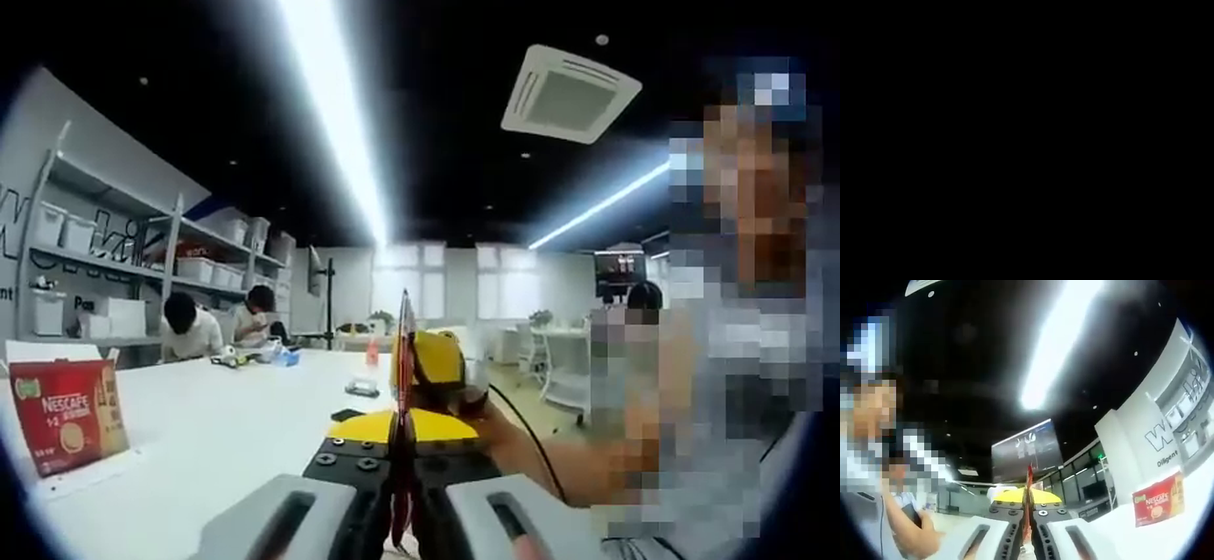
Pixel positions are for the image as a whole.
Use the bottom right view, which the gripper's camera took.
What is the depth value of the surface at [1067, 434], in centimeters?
Approximately 313.6 centimeters
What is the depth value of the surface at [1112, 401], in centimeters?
Approximately 224.9 centimeters
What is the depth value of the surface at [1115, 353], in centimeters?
Approximately 139.9 centimeters
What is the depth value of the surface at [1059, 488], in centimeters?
Approximately 484.8 centimeters
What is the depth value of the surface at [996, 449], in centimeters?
Approximately 102.3 centimeters
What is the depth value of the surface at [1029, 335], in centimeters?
Approximately 132.6 centimeters
